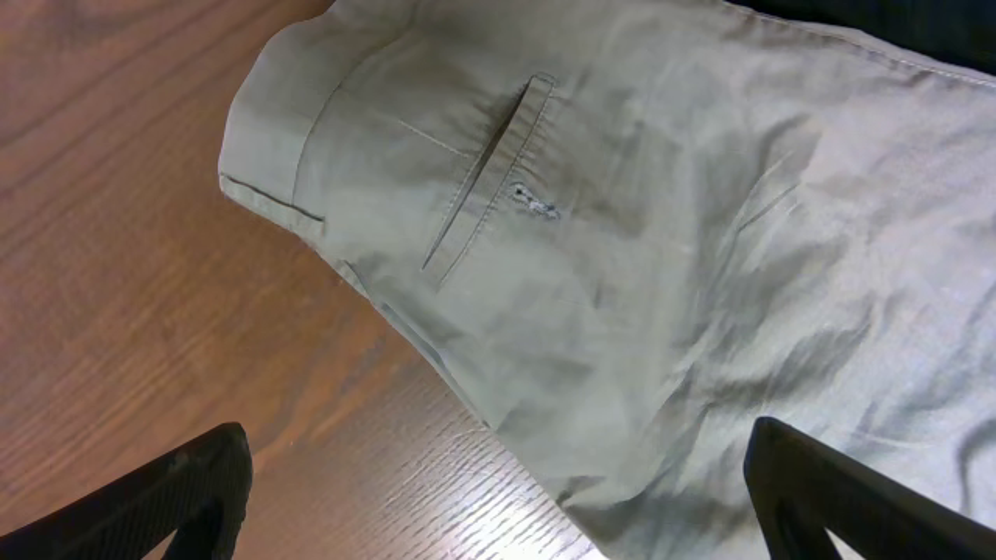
To be in line with the back pocket at pixel x=490, y=173, the fingertips should slide 0.2 cm to the left.
The along-axis distance from the fingertips to the back pocket at pixel x=490, y=173 works out to 14.2 cm.
In image space, the end effector points at the back pocket at pixel x=490, y=173 after moving up.
